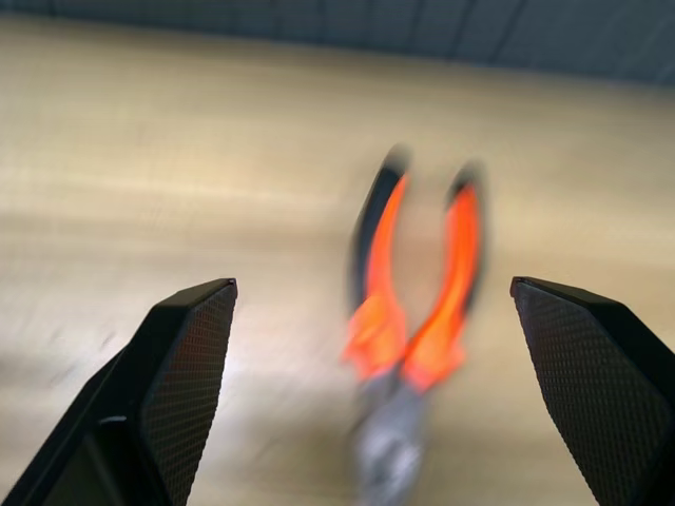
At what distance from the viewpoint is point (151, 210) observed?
0.643 ft

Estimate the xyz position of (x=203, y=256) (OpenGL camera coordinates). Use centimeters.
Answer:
(-5.9, -0.2, -19.0)

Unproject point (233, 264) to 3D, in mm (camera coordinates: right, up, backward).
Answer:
(-45, -6, -190)

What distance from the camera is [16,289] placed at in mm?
177

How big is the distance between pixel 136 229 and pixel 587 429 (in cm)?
18.6

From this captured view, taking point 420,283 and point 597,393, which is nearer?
point 597,393

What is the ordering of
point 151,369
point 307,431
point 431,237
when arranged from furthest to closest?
point 431,237 > point 307,431 > point 151,369

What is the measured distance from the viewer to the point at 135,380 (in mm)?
61

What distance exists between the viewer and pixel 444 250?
7.83 inches

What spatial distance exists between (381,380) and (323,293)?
0.146ft

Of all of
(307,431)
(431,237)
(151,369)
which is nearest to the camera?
(151,369)

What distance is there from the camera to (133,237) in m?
0.19

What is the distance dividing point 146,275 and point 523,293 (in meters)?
0.15

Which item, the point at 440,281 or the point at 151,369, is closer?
the point at 151,369

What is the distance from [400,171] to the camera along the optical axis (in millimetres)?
207

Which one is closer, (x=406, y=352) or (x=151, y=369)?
(x=151, y=369)

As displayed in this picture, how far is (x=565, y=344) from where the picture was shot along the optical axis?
0.262 ft

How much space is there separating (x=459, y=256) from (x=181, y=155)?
0.15m

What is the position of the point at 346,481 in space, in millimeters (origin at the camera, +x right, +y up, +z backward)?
(5, -88, -158)

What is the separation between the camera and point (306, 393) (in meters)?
0.17

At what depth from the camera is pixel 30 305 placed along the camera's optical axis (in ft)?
0.57

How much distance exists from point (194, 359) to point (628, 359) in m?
0.07

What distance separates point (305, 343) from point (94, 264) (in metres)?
0.10
